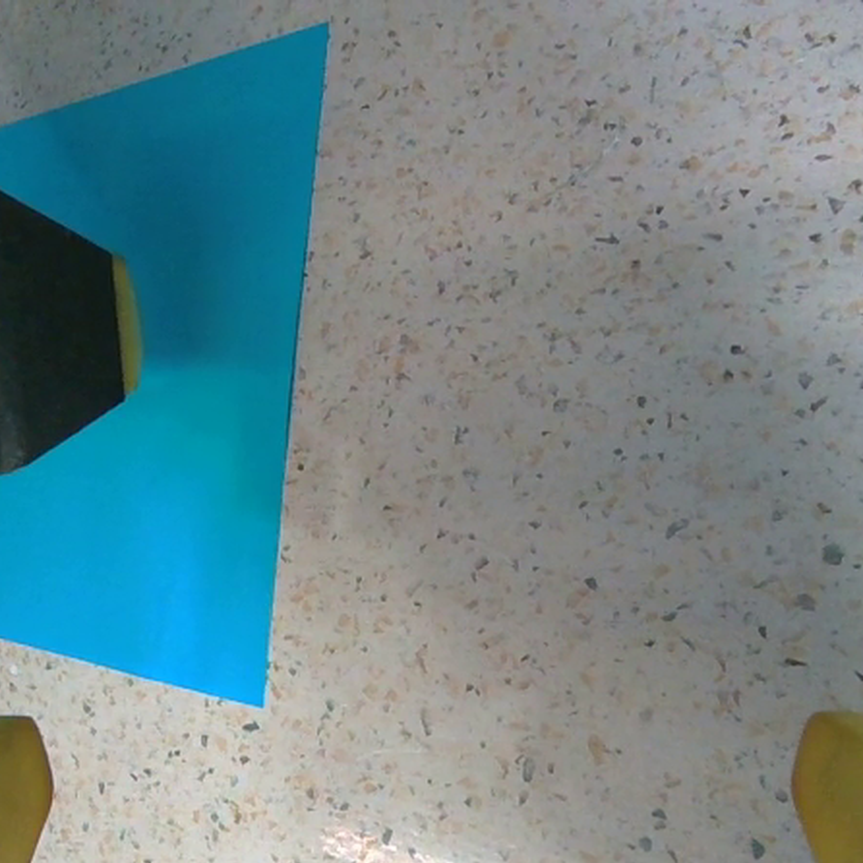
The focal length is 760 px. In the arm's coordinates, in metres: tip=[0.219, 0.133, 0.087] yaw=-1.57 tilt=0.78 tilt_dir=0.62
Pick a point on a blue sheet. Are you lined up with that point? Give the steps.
Blue sheet: pixel (122, 552)
Spot straight below the gripper: (601, 682)
Offset right in the image: about -0.151 m
Offset up in the image: about 0.032 m
Image right, in the arm's axes = (cos(yaw), sin(yaw)) = (cos(-1.57), sin(-1.57)) = (0.001, -1.000)
Image up, in the arm's axes = (-sin(yaw), cos(yaw)) = (1.000, 0.001)
Move = offset right * image right + offset up * image up = -0.151 * (0.001, -1.000) + 0.032 * (1.000, 0.001) = (0.032, 0.151) m
New position = tip + move = (0.219, 0.133) + (0.032, 0.151) = (0.251, 0.284) m
Length of the move = sqrt(0.032^2 + 0.151^2) = 0.154 m
Lined up (within 0.02 m)? 0.154 >= 0.02, so no
